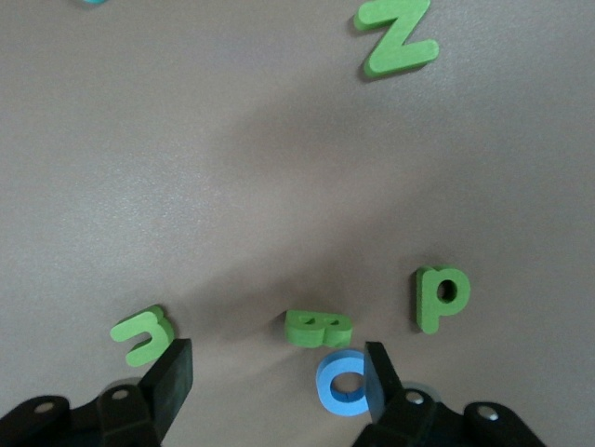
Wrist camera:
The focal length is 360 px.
**Could you tell me how far to the left or right the green foam letter at (x=434, y=306) is from the fingers? A rough figure will do. Answer in a sentence.**
It comes to 76 mm to the right.

**how far do the fingers have to go forward to get to the green foam letter at (x=434, y=306)
A rough figure will do. Tell me briefly.**
Looks like 13 mm.

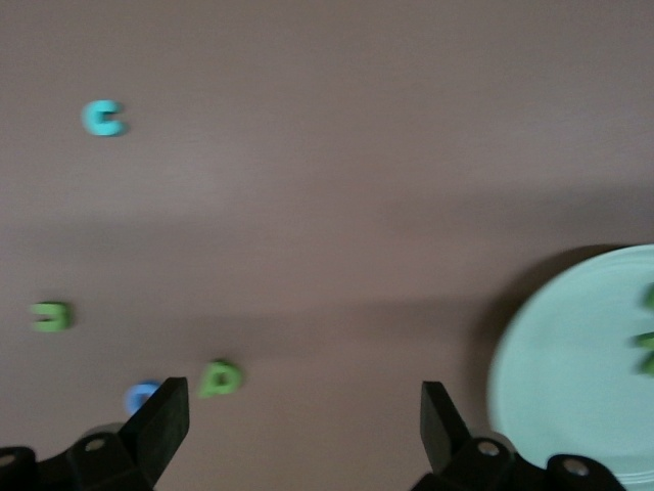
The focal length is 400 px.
**Could you tell me how far to the left or right the green plate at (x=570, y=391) is from the fingers? A rough figure will do. Answer in a sentence.**
It comes to 185 mm to the right.

**how far do the fingers have to go forward to get to the green plate
A rough figure will do. Tell me briefly.**
Looks like 117 mm.

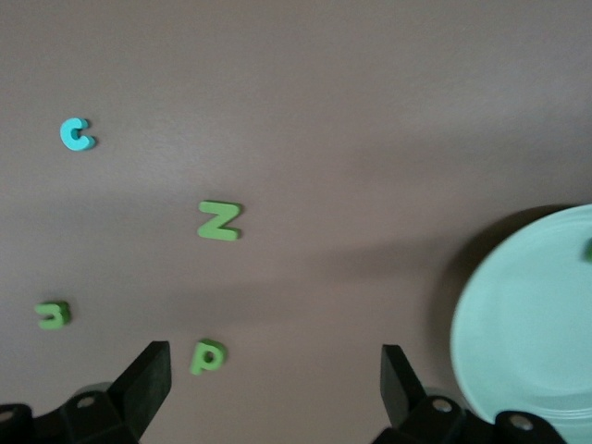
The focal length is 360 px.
**Could you tell me how far to the left or right the blue plate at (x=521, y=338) is from the fingers? A rough figure will do. Answer in a sentence.**
It comes to 188 mm to the right.

**how far do the fingers have to go forward to get to the blue plate
A rough figure will do. Tell me briefly.**
Looks like 118 mm.

